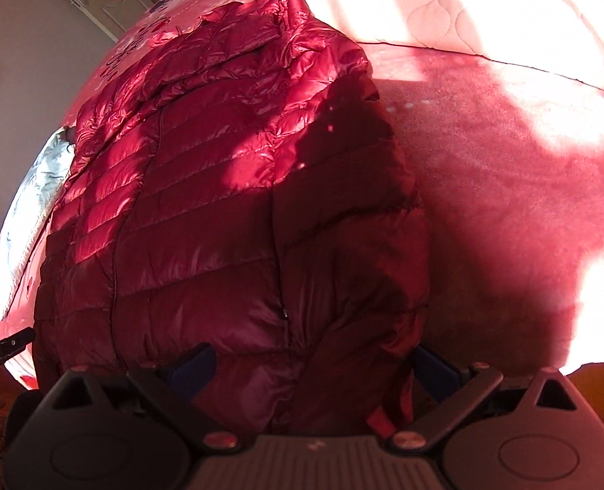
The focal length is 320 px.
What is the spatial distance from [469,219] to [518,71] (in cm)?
16.2

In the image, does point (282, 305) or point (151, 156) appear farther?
point (151, 156)

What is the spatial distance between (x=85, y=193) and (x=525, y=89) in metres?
0.506

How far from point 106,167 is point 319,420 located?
39.4cm

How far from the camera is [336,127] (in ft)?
0.646

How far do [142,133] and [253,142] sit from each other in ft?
0.624

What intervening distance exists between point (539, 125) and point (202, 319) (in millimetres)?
268

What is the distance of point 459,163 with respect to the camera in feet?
0.606

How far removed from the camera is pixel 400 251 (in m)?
0.149

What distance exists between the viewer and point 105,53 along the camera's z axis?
70.18 inches

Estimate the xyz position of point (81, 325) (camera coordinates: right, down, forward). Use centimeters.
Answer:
(-21.2, 7.1, 24.6)

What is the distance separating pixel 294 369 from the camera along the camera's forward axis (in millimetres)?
165

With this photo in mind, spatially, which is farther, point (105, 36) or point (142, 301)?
point (105, 36)

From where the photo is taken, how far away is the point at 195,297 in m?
0.200

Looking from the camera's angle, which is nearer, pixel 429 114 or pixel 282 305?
pixel 282 305

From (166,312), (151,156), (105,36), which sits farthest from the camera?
(105,36)

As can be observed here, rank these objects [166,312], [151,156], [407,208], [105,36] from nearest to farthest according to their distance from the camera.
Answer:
[407,208], [166,312], [151,156], [105,36]

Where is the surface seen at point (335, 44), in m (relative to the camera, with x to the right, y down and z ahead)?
(0.025, -0.164, 0.221)

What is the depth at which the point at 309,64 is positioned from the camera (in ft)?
0.818

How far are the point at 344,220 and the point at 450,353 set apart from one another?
92mm

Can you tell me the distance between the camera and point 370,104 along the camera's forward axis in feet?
0.634

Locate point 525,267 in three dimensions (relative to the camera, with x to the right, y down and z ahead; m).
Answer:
(0.123, 0.010, 0.145)

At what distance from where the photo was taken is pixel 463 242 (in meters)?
0.165
